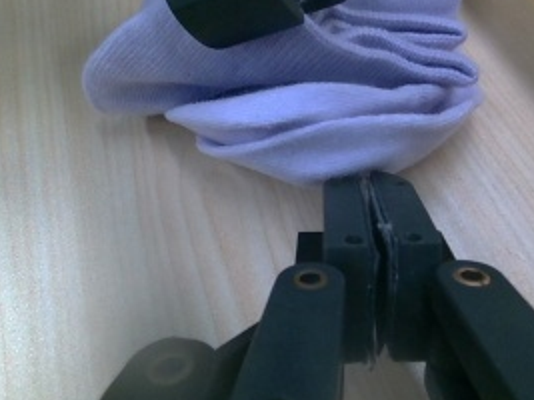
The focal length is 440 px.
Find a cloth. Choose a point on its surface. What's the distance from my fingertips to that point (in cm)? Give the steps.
Where the fingertips would meet: pixel (359, 209), depth ≈ 11.2 cm
Cloth: pixel (337, 99), depth ≈ 8.8 cm
Forward = object depth − fingertip depth = 8.8 − 11.2 = -2.4 cm
Right of the fingertips ≈ -0.6 cm
Down from the fingertips ≈ -2.4 cm
Total distance = √(forward² + right² + down²) = √((-2.4)² + (-0.6)² + (-2.4)²) = 3.4 cm
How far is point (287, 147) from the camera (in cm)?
8.8
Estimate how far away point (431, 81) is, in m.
0.097
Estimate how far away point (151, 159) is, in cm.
13.0
